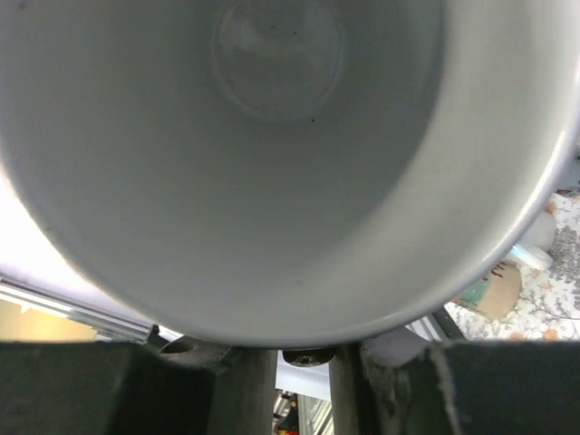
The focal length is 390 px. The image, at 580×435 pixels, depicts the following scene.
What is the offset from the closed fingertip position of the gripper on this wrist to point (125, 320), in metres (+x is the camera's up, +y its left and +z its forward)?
(-0.205, 0.364, 0.716)

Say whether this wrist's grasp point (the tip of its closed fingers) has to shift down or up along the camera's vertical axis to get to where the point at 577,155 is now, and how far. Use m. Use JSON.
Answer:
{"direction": "up", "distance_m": 0.101}

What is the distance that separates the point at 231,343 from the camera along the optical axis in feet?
0.244

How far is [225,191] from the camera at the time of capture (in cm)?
10.8

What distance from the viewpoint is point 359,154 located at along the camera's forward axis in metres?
0.120

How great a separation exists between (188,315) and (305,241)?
0.119ft

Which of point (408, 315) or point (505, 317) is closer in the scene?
point (408, 315)

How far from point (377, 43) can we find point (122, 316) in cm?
89.0

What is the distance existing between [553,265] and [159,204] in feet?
1.864

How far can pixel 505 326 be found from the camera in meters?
0.547

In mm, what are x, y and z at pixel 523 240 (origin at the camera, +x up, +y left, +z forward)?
(-31, -317, 516)

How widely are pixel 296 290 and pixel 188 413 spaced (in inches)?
1.63

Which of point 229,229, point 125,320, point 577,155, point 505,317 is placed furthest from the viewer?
point 125,320

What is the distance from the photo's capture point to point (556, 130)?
0.067m

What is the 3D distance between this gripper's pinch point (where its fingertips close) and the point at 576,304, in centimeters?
46.4

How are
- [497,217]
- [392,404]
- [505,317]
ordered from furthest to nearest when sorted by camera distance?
[505,317]
[497,217]
[392,404]

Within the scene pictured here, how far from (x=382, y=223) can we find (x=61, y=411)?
3.08 inches

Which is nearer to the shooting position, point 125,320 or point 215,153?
point 215,153

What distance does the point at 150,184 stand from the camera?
9.6cm

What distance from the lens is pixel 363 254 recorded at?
0.296 ft

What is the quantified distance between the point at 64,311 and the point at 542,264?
883 mm

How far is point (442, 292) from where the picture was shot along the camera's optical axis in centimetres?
7.3

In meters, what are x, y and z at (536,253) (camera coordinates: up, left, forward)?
(-0.047, -0.325, 0.502)

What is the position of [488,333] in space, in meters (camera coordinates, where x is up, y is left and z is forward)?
(-0.175, -0.298, 0.573)

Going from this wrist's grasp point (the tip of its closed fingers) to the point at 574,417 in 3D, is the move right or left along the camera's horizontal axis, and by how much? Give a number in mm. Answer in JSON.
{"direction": "right", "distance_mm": 17}

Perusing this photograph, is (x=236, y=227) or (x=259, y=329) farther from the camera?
(x=236, y=227)

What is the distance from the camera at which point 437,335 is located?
69.8 cm
